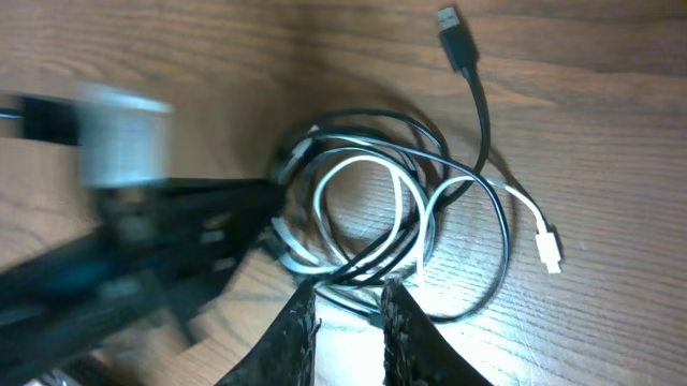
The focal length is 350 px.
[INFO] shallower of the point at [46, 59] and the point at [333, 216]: point at [333, 216]
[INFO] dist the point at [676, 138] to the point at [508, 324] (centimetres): 14.1
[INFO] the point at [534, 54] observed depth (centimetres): 20.7
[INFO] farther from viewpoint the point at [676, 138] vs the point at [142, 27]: point at [142, 27]
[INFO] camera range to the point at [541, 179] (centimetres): 21.2
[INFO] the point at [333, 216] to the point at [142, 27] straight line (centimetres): 28.5
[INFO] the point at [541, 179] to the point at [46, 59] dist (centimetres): 57.1
